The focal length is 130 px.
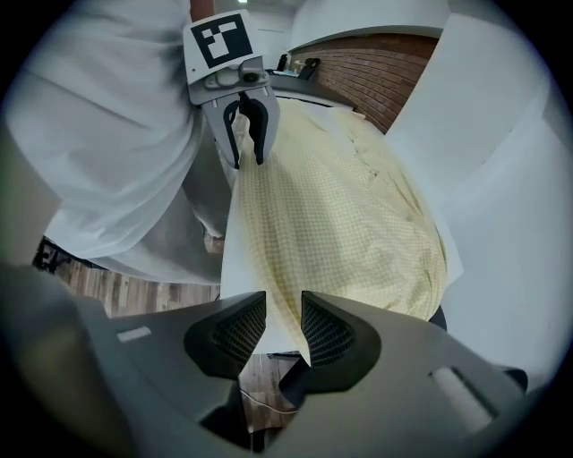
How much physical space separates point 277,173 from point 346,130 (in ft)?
1.21

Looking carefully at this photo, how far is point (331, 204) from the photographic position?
204 millimetres

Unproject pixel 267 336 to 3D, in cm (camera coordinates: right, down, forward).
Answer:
(-1.8, 11.5, 11.6)

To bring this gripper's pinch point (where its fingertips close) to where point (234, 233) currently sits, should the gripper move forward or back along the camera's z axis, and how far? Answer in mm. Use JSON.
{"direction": "forward", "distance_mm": 57}

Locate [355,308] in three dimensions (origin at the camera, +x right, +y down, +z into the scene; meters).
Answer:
(0.044, 0.051, 0.071)

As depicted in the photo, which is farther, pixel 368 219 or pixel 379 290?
pixel 368 219

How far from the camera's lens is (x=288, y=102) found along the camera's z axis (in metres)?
0.46

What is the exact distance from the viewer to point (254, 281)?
142mm

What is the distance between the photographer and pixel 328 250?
0.17 metres

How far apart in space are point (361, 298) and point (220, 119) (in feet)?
0.93

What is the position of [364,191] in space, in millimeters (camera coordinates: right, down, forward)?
(148, -63, 228)

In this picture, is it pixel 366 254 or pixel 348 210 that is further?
pixel 348 210

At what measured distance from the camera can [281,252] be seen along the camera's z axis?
6.20 inches

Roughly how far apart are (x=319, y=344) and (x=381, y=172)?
13.81 inches

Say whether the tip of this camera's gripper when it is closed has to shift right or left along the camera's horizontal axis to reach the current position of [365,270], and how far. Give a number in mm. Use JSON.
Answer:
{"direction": "right", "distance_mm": 113}

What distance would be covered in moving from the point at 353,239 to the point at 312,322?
12.8cm

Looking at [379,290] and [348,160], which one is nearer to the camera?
[379,290]

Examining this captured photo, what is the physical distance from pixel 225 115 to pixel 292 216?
0.16m

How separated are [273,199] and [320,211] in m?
0.07

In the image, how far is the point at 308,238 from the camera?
6.83 inches

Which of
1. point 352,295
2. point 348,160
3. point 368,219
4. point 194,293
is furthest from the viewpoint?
point 194,293

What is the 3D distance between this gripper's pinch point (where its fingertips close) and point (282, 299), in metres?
0.04

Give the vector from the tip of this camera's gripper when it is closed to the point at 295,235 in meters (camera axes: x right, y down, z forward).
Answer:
(0.021, -0.040, 0.066)

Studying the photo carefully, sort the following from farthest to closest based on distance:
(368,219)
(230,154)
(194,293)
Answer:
(194,293), (368,219), (230,154)

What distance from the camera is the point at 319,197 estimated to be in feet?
0.68

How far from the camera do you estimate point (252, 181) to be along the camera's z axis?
197 millimetres

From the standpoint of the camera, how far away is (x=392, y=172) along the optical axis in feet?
0.96
